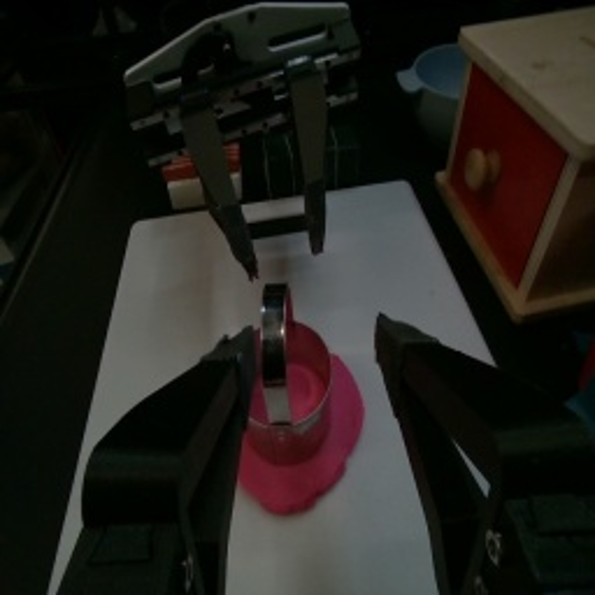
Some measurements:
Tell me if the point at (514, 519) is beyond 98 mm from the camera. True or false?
false

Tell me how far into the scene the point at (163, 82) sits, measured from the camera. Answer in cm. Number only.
21.3

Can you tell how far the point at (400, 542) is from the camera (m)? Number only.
0.190

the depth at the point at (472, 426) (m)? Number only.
0.079

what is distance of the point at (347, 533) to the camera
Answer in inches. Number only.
7.6

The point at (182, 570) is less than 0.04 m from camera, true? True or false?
false

